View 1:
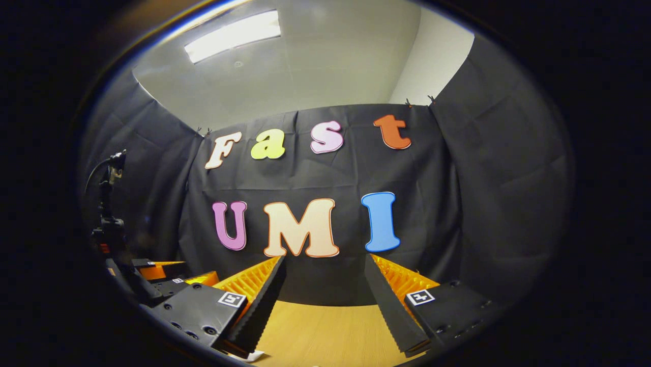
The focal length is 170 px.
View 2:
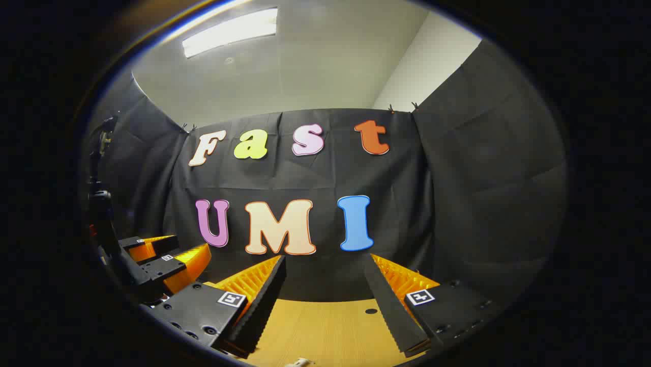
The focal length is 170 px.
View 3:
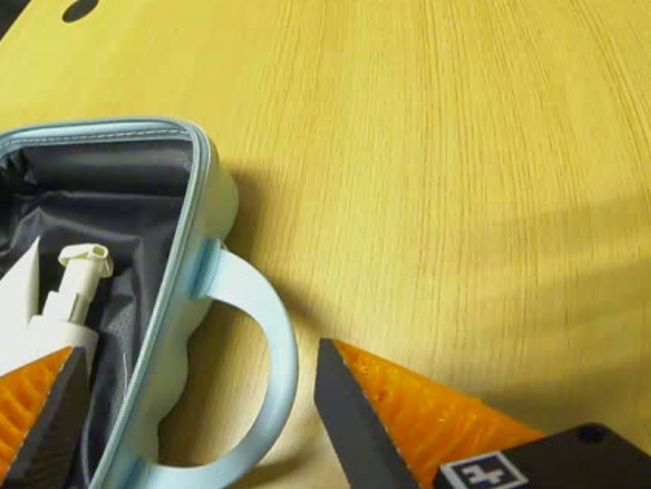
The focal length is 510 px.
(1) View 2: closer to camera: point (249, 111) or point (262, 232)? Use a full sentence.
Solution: In the depth comparison of point (249, 111) and point (262, 232), the closer one is point (262, 232).
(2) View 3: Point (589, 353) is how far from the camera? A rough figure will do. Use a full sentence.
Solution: Relative to the camera, point (589, 353) sits at a depth of 0.24 m.
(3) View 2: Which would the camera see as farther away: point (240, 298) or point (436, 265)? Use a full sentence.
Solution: When point (240, 298) and point (436, 265) are compared by camera distance, the farther is point (436, 265).
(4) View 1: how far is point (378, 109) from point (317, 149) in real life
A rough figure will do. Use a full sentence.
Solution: Going straight from point (317, 149) to point (378, 109) covers 0.53 m.
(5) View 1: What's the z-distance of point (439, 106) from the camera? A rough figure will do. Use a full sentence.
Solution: The estimated depth of point (439, 106) from the camera is 0.74 m.
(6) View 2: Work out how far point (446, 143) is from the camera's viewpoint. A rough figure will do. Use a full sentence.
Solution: The depth of point (446, 143) is 0.67 m.
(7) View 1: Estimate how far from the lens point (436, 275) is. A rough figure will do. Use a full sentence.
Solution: The camera is separated from point (436, 275) by 0.55 m.
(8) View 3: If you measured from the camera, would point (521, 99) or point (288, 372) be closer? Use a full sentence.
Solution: Of point (288, 372) and point (521, 99), the one nearer the lens is point (288, 372).
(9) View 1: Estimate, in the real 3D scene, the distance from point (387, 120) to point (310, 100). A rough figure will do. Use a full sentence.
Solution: The distance of point (387, 120) from point (310, 100) is about 1.97 m.
